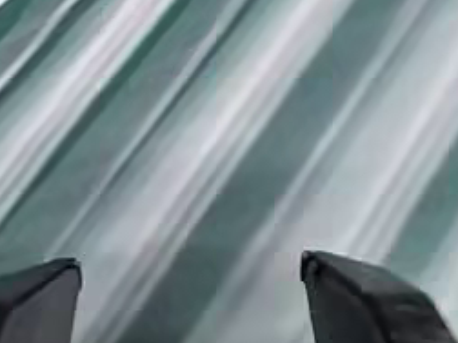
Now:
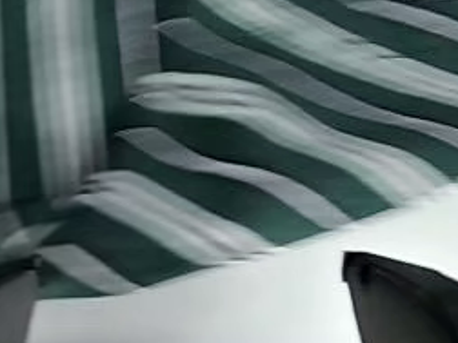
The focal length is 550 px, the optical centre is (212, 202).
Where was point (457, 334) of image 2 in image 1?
on the gripper
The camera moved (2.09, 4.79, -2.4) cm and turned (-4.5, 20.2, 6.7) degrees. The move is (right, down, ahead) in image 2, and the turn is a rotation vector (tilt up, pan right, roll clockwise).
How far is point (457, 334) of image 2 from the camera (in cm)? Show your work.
Match in image 1: it moves with the camera, so can't triangulate
Depth: about 6.7 cm
